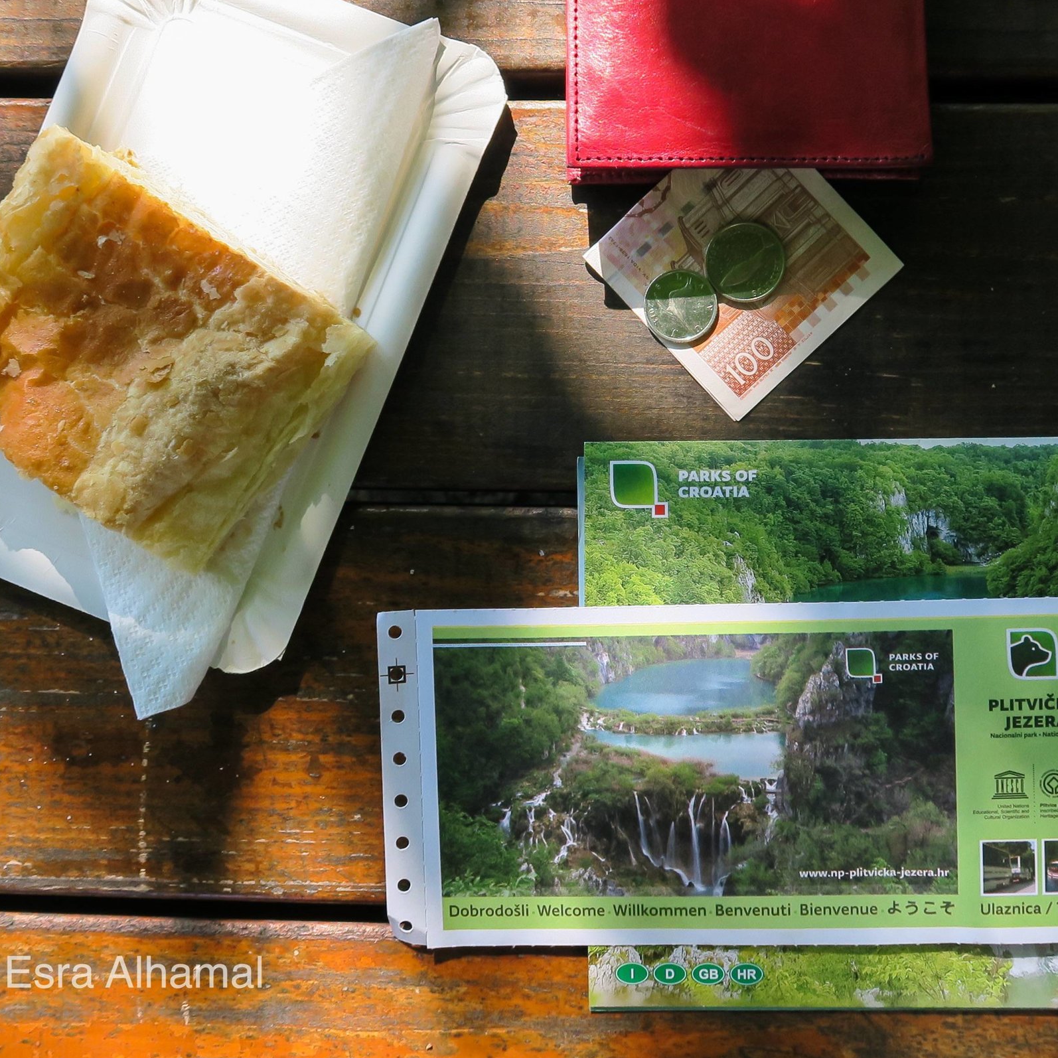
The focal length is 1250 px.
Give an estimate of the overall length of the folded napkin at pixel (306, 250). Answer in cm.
22.0
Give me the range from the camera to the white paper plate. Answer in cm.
39.4
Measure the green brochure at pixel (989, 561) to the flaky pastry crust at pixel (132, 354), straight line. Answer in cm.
26.9
